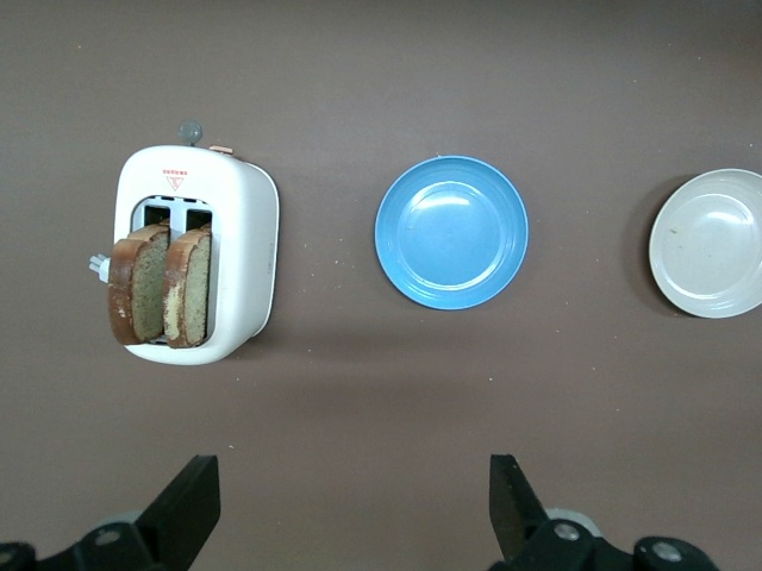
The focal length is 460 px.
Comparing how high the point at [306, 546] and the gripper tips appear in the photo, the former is lower.
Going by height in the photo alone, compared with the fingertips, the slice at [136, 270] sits higher.
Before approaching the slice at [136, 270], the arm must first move 8.1 inches left and 2.3 inches up.
